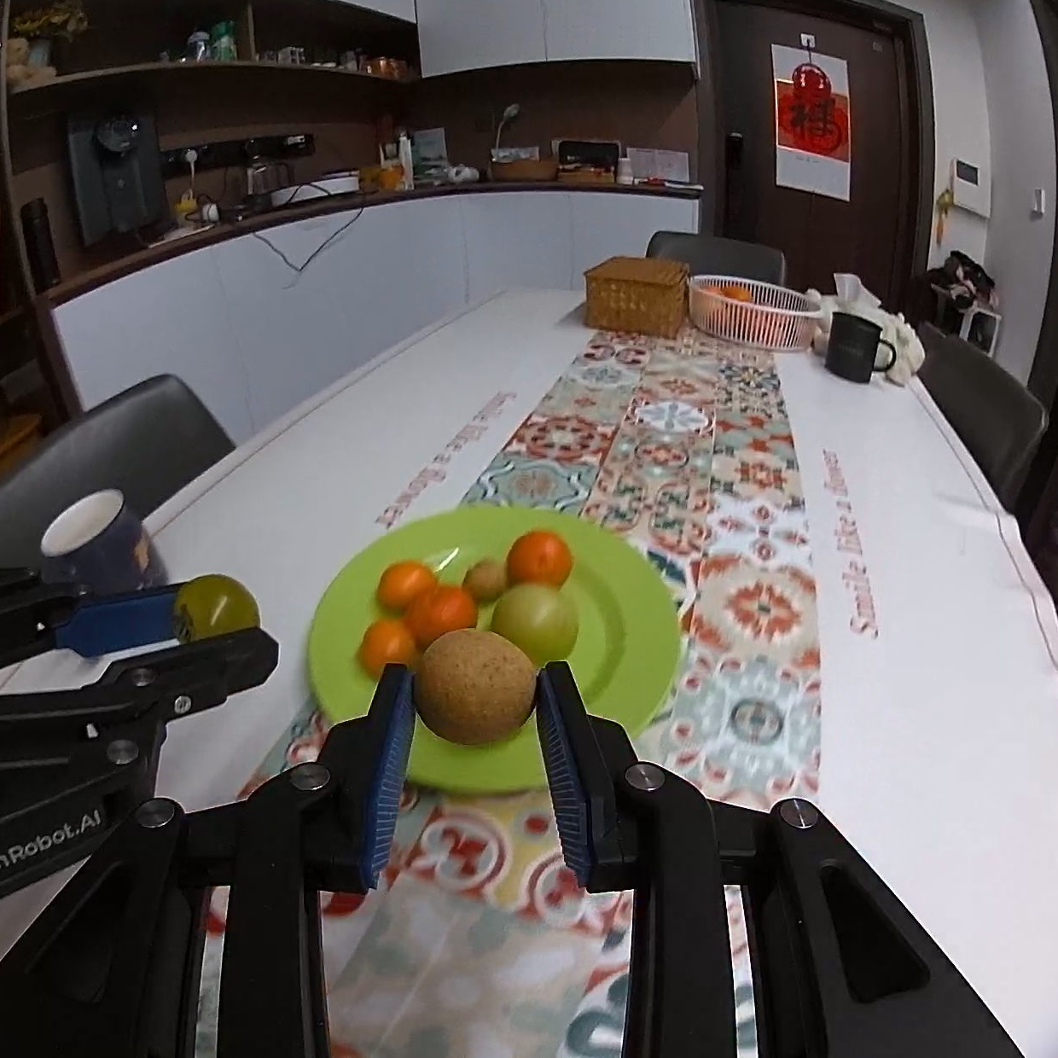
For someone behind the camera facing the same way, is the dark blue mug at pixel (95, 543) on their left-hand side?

Yes

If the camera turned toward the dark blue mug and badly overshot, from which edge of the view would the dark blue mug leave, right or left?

Right

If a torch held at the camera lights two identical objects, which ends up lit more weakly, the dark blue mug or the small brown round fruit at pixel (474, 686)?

The dark blue mug

